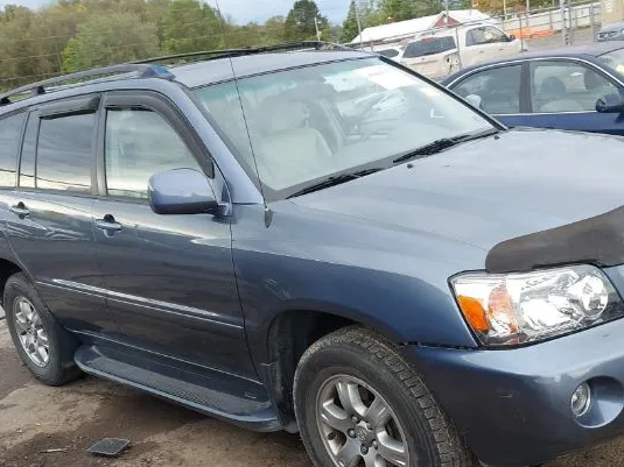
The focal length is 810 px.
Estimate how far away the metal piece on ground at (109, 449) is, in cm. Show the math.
Edges: (89, 447), (129, 447)
True size ≈ 22.0 cm
Size in pixels = 129 - 89 = 40 px
Distance = focal length × true size / size in pixels = 810 × 22.0 / 40 = 445.5 cm
